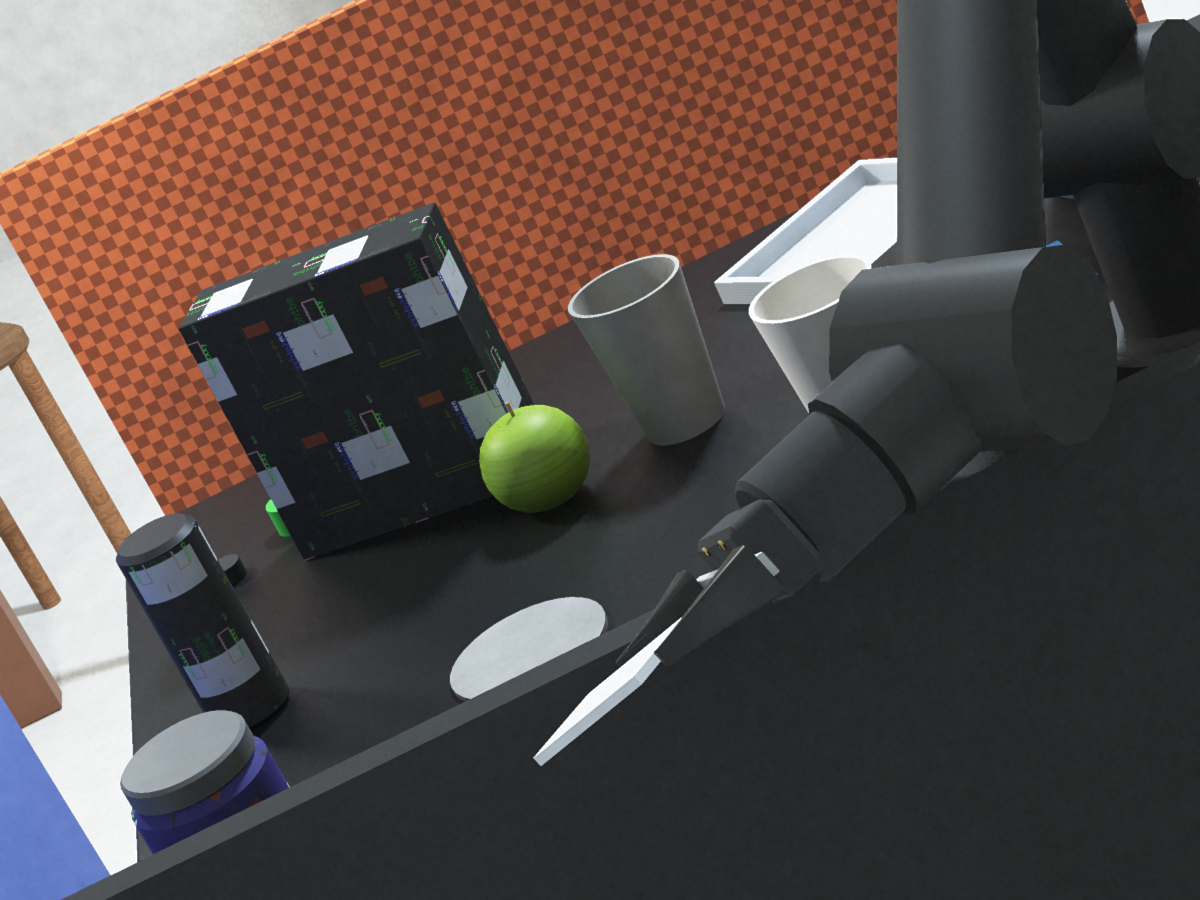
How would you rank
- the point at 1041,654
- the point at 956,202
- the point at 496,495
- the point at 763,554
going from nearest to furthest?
the point at 763,554 < the point at 956,202 < the point at 1041,654 < the point at 496,495

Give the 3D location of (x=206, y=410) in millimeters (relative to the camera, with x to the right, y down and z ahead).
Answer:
(-338, -34, 2285)

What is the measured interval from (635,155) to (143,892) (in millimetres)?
1177

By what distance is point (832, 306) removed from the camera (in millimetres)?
1547

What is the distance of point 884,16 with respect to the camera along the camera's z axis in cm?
227.4

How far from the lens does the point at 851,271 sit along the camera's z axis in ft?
5.26

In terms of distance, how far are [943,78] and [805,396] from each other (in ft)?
1.29

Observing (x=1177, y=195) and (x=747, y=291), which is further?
(x=747, y=291)

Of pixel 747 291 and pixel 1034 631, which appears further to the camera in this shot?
pixel 747 291

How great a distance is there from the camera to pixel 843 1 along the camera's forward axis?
7.424 ft

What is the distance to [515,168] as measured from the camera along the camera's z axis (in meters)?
2.26

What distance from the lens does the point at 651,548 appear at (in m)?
1.60

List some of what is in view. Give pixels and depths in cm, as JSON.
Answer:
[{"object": "tile", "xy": [604, 698], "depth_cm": 110.4}, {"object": "box", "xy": [359, 379], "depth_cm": 173.9}]

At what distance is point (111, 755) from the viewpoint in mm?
3154

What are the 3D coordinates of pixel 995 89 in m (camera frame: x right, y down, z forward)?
(0.181, -0.165, 1.219)

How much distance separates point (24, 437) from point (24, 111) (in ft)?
3.73

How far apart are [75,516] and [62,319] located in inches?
68.18

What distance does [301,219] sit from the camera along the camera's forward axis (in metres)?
2.24
